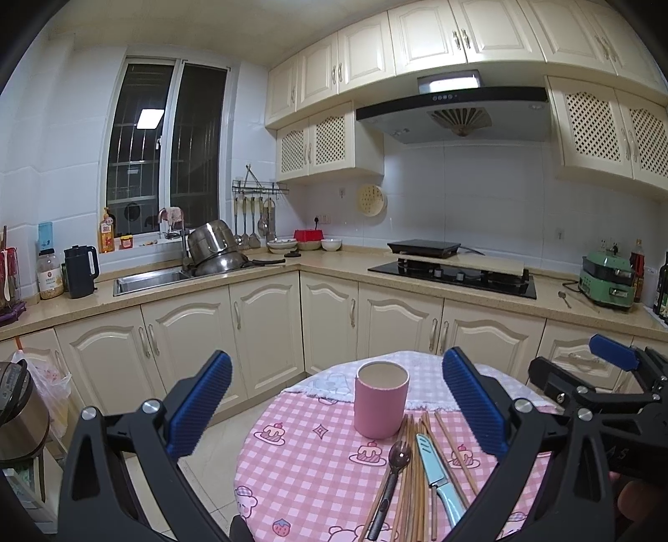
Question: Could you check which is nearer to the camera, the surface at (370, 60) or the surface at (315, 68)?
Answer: the surface at (370, 60)

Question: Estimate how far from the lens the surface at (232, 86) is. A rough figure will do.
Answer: roughly 142 cm

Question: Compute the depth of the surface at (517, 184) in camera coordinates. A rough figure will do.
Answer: roughly 106 cm

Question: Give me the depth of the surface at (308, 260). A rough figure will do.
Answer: roughly 154 cm

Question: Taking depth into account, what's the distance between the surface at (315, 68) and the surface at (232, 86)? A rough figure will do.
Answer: roughly 68 cm

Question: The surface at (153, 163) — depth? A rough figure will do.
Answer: roughly 122 cm

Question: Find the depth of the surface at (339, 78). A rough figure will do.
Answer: roughly 116 cm

